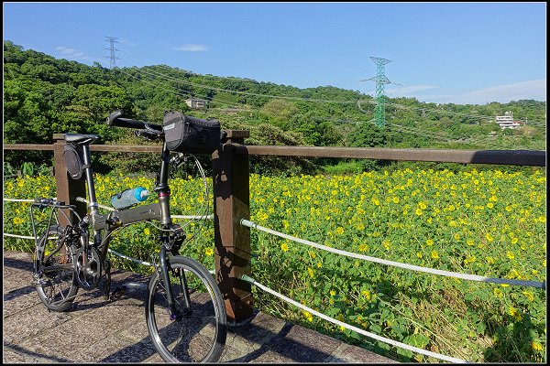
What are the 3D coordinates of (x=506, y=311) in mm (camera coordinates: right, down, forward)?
(1366, 760, 2656)

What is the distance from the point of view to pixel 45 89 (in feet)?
107

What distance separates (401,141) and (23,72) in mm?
30549

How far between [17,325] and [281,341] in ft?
4.82

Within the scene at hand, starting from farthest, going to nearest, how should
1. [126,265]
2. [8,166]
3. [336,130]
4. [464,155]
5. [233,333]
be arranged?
[336,130] > [8,166] > [126,265] > [233,333] > [464,155]

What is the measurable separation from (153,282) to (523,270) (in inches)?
95.2

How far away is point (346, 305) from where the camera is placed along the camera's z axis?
293 cm

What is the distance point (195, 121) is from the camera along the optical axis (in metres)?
1.93

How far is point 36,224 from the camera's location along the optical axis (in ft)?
10.3

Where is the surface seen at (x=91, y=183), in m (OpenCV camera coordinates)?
(-1.04, 0.00, 2.55)

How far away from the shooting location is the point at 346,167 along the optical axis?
27297mm

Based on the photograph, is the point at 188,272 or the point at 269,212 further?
the point at 269,212

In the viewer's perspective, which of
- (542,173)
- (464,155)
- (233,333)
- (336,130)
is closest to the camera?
(464,155)

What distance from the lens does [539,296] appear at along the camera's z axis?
2686 millimetres

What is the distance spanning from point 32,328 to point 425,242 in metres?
2.74

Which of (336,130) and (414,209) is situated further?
(336,130)

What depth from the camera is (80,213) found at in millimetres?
3361

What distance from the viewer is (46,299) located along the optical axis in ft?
8.84

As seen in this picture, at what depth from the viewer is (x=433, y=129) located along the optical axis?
42.1 metres

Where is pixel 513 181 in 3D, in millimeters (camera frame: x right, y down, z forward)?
(3699, -21, 6973)

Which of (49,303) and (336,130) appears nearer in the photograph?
(49,303)

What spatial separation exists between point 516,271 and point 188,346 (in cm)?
214

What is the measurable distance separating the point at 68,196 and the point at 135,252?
3.20 ft
